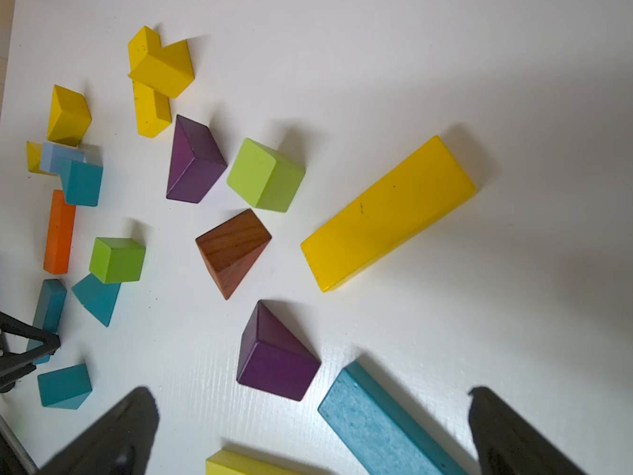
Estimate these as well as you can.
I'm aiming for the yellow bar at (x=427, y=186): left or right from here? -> Hmm, right.
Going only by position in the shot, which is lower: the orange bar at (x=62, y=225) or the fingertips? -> The fingertips are lower in the shot.
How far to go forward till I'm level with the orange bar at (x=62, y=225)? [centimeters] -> 25.1 centimeters along the approach axis.
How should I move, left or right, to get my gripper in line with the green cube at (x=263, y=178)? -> Left.
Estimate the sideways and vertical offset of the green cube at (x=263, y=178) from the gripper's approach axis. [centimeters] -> Move the gripper 2.6 centimeters left and 3.1 centimeters up.
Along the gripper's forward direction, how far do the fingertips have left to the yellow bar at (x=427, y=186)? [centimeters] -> 7.7 centimeters from the fingertips.
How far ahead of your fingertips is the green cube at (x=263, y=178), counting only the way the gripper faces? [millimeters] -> Looks like 108 millimeters.
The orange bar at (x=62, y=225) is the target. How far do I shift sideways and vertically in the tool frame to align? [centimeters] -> The in-plane displacement from the gripper axis to the orange bar at (x=62, y=225) amounts to 27.6 centimeters left and 6.8 centimeters down.
